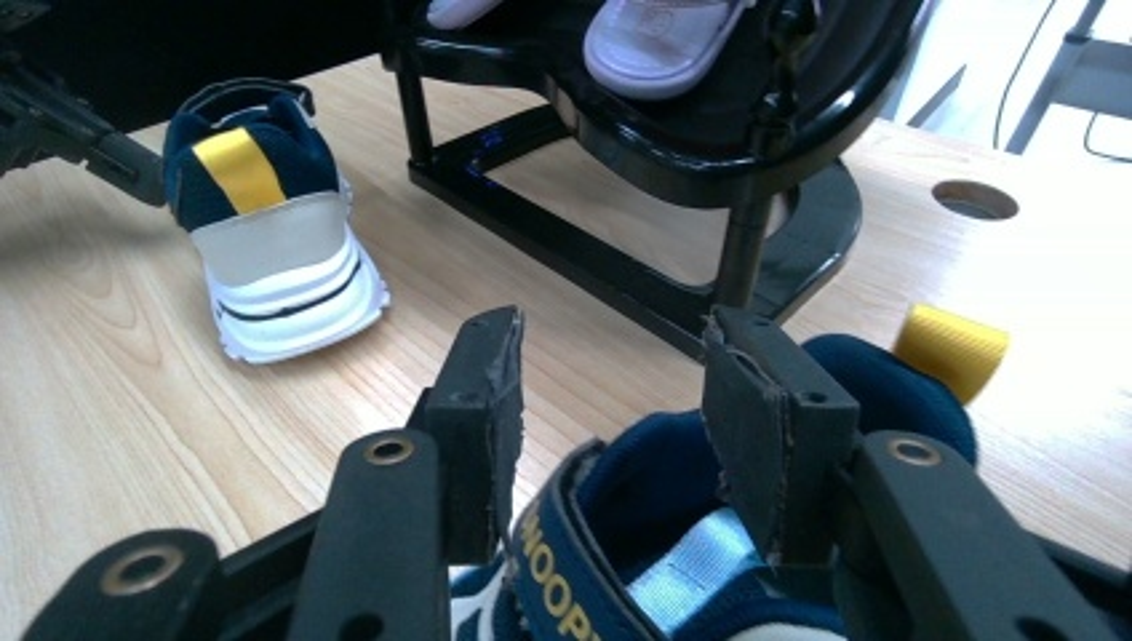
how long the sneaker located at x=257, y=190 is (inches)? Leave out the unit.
5.2

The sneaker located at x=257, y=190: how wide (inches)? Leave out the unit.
2.6

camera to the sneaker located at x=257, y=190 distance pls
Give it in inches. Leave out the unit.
9.3

